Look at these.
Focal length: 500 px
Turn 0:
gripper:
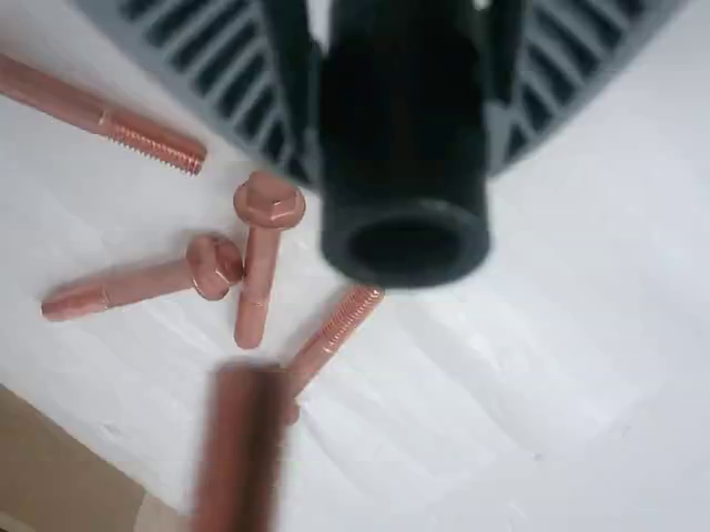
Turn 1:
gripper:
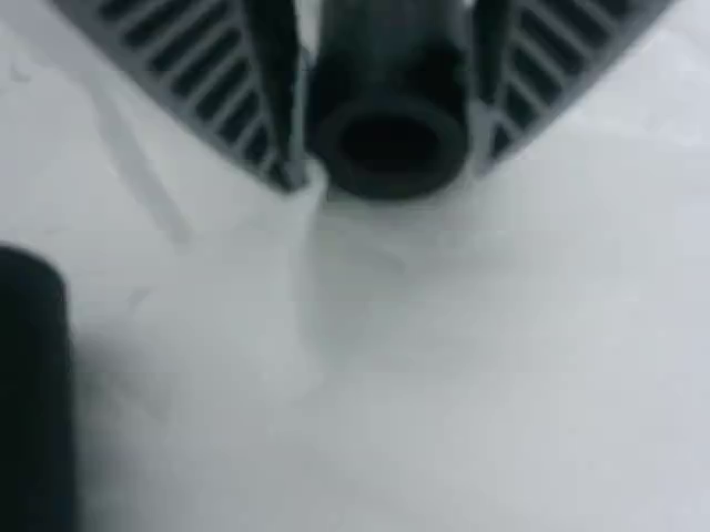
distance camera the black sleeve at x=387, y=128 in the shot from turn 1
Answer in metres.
0.097 metres
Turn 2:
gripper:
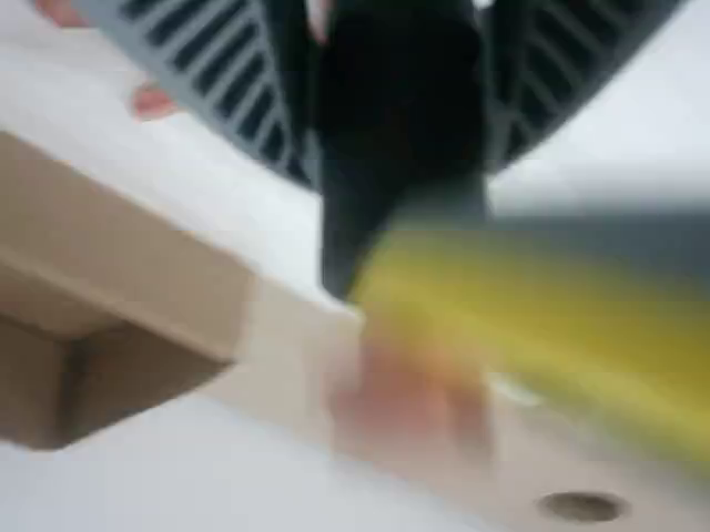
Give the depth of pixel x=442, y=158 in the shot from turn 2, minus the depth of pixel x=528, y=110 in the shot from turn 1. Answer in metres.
0.049 metres
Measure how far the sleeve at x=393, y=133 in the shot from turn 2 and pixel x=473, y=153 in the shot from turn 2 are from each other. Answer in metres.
0.021 metres
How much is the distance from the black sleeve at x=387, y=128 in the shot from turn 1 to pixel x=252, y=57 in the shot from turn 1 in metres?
0.034 metres
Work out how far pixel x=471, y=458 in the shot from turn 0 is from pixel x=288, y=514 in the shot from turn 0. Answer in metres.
0.090 metres
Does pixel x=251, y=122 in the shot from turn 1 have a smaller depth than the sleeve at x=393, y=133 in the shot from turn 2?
Yes
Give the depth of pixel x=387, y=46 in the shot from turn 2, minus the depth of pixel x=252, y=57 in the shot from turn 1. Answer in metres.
0.055 metres
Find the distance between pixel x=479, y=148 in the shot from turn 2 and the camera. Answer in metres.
0.127 metres
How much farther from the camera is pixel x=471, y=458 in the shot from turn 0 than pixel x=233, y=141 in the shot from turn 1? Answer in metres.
0.143 metres
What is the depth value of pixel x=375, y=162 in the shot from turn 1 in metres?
0.097 metres
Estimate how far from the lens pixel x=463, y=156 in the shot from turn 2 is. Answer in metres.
0.125 metres
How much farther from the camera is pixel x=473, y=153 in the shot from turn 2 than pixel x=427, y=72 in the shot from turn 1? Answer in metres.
0.042 metres
